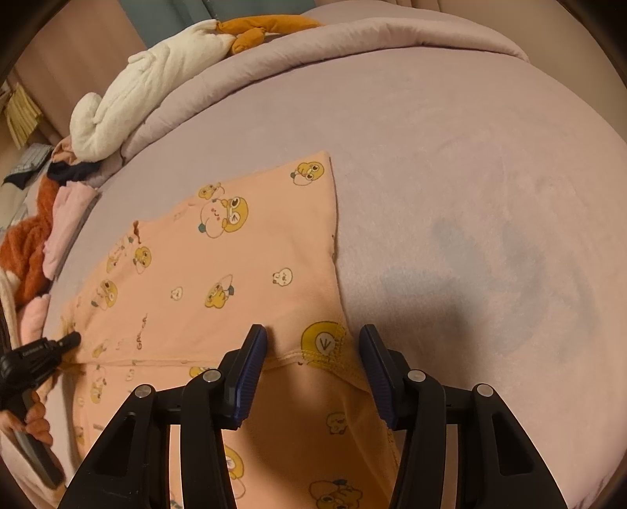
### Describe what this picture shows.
Black gripper jaws are held over an orange garment with a cartoon print, spread on a pale bed, with plush items and a pile of fabrics around the bed's edge.

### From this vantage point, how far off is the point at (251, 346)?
Approximately 9.8 centimetres

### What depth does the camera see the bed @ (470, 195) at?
Approximately 13.6 centimetres

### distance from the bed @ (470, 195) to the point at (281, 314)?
Approximately 14.7 centimetres

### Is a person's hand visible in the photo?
Yes, part of a hand can be seen at the lower left edge.

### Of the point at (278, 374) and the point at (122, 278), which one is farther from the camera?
The point at (122, 278)

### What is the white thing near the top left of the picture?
A fluffy white plush item

